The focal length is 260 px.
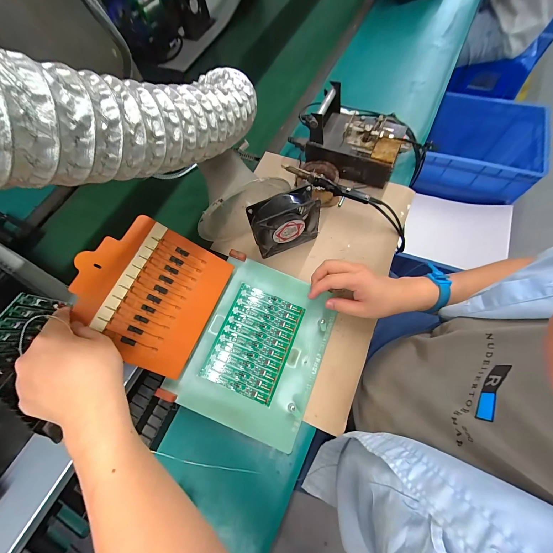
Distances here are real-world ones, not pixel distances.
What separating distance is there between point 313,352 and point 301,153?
1.418 feet

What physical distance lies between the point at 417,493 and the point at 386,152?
51.5 cm

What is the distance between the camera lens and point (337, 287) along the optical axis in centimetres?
40.1

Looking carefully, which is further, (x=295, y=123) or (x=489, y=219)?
(x=489, y=219)

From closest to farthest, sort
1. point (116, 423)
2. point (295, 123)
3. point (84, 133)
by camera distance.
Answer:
point (84, 133), point (116, 423), point (295, 123)

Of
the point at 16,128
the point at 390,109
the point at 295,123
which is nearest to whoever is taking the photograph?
the point at 16,128

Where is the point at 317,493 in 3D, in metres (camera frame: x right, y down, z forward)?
(0.083, 0.434, 0.513)

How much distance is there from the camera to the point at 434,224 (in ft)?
3.685

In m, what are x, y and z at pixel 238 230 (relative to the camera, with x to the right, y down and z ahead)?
(-0.077, -0.095, 0.525)

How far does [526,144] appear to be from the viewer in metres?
1.084

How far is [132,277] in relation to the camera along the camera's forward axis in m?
0.373

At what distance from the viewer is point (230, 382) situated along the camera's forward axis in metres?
0.403

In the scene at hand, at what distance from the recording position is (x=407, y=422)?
0.932 feet

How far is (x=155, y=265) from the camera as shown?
0.391 metres

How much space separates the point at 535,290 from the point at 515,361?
7.2cm

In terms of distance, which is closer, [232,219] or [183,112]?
[183,112]

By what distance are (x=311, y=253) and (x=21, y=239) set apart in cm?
64.9

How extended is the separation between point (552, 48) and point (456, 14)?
41.50 inches

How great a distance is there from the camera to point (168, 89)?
0.252 metres

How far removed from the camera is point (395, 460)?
0.241 meters

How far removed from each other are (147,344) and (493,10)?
63.99 inches

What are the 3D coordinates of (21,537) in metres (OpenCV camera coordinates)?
(-0.335, 0.344, 0.337)

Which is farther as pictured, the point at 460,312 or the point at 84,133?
the point at 460,312
